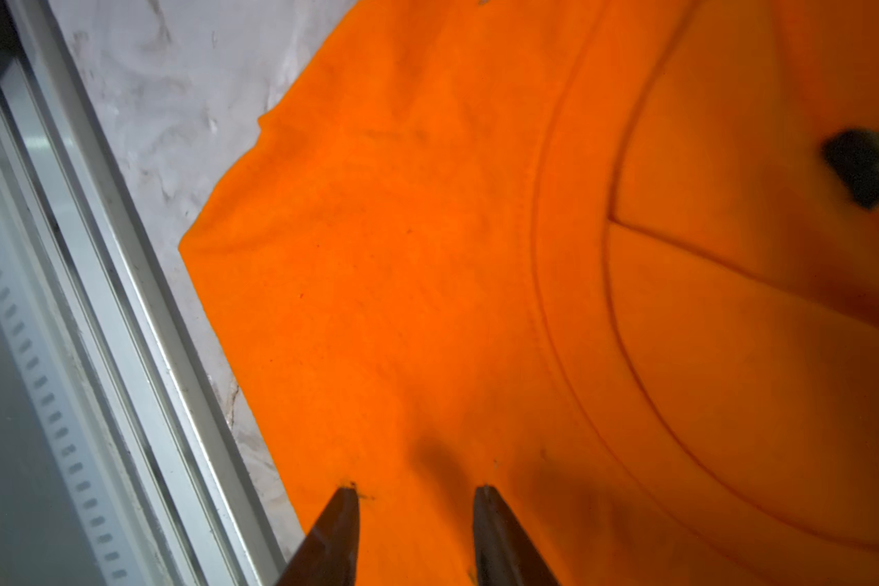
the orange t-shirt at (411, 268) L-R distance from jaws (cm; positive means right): -0.3
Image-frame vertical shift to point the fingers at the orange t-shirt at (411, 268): up
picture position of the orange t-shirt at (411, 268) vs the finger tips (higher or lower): higher
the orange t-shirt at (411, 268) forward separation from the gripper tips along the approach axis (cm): 4.5
